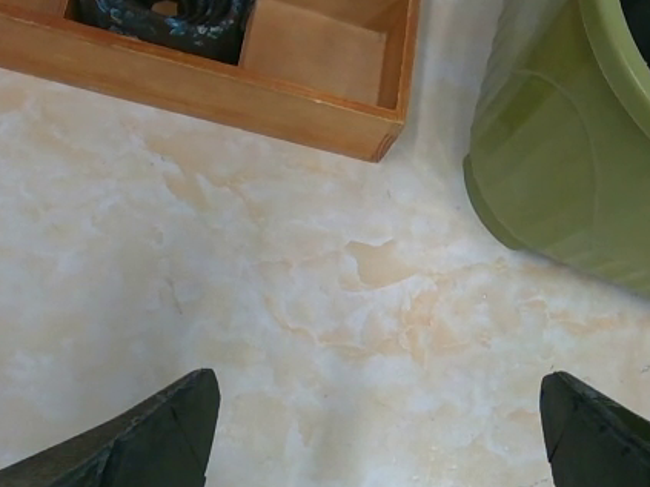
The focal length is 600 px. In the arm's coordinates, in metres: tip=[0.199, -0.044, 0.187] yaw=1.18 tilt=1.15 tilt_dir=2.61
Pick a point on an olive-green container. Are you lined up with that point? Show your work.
Olive-green container: pixel (589, 172)
Spot straight below the gripper: (282, 430)
Offset right in the image ≈ 0.116 m
Offset up in the image ≈ 0.107 m
Image right, in the arm's axes = (cos(yaw), sin(yaw)) = (cos(1.18), sin(1.18)) = (0.381, 0.925)
Image up, in the arm's axes = (-sin(yaw), cos(yaw)) = (-0.925, 0.381)
Move = offset right × image right + offset up × image up = 0.116 × (0.381, 0.925) + 0.107 × (-0.925, 0.381) = (-0.055, 0.148) m
Goal = tip + move = (0.199, -0.044) + (-0.055, 0.148) = (0.144, 0.104) m
Distance to move = √((-0.055)² + 0.148²) = 0.158 m
Lined up (within 0.02 m)? 0.158 ≥ 0.02, so no
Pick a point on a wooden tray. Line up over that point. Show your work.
Wooden tray: pixel (323, 76)
Spot straight below the gripper: (282, 430)
Offset right in the image ≈ 0.014 m
Offset up in the image ≈ 0.209 m
Image right, in the arm's axes = (cos(yaw), sin(yaw)) = (cos(1.18), sin(1.18)) = (0.381, 0.925)
Image up, in the arm's axes = (-sin(yaw), cos(yaw)) = (-0.925, 0.381)
Move = offset right × image right + offset up × image up = 0.014 × (0.381, 0.925) + 0.209 × (-0.925, 0.381) = (-0.188, 0.093) m
Goal = tip + move = (0.199, -0.044) + (-0.188, 0.093) = (0.011, 0.049) m
Distance to move = √((-0.188)² + 0.093²) = 0.210 m
Lined up already (within 0.02 m)? 0.210 ≥ 0.02, so no
